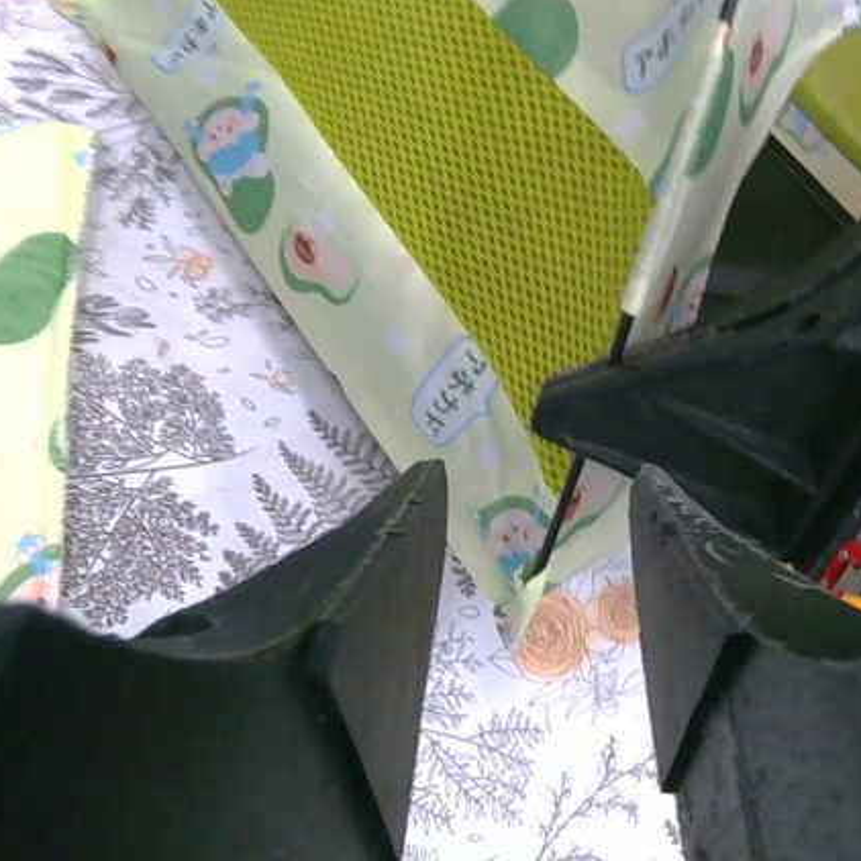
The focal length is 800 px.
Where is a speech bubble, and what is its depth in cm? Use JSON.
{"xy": [458, 390], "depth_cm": 28.6}
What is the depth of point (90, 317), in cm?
32.5
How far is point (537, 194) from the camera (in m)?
0.266
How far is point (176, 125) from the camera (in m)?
0.361
